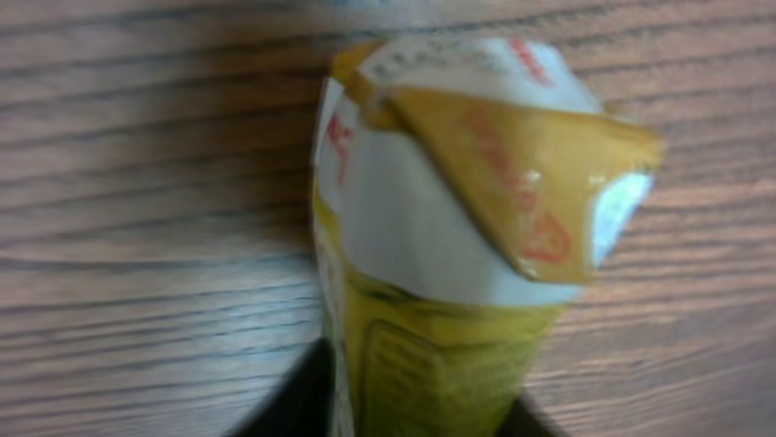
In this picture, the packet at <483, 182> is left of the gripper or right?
Hmm, right.
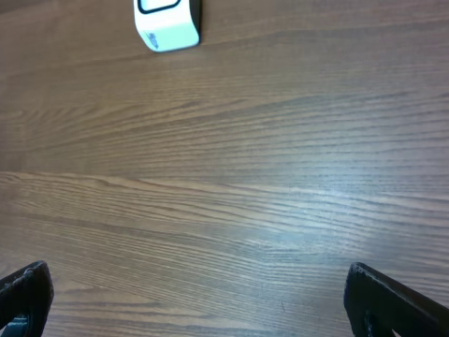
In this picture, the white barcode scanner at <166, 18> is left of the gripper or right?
Hmm, left.
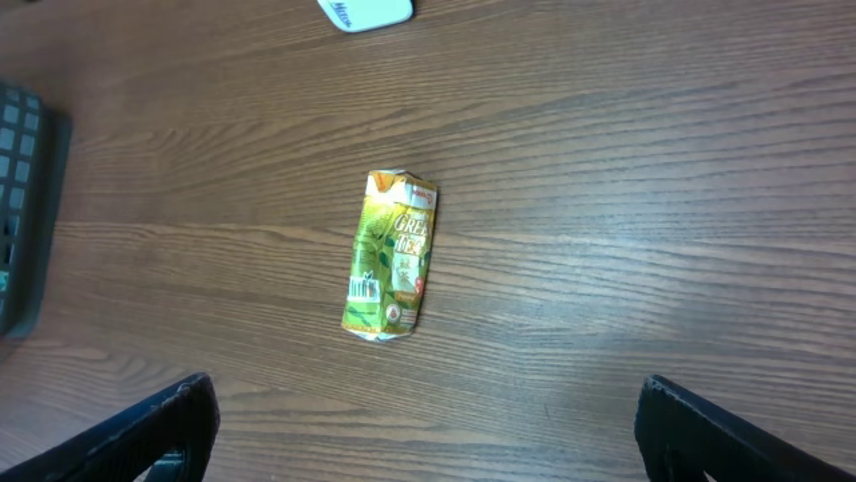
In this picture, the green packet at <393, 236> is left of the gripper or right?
Hmm, left.
